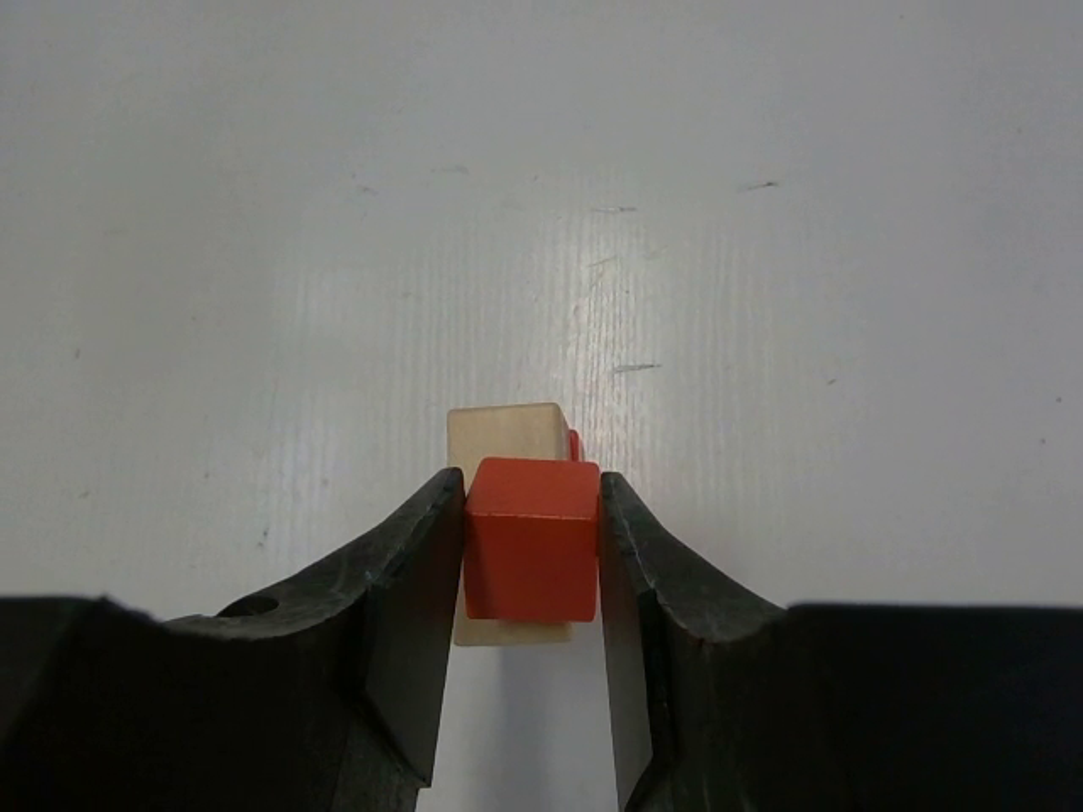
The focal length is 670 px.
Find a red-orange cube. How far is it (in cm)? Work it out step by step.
Position in the image: (532, 508)
Edges: (529, 619), (534, 460)
Size in the image = sqrt((534 - 529)^2 + (619 - 460)^2) = 159 px
Real size ≈ 3.6 cm
Depth = focal length * real size / size in the image = 670 * 3.6 / 159 = 15.2 cm
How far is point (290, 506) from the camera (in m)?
0.25
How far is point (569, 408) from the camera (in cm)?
24.4
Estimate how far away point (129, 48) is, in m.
0.29
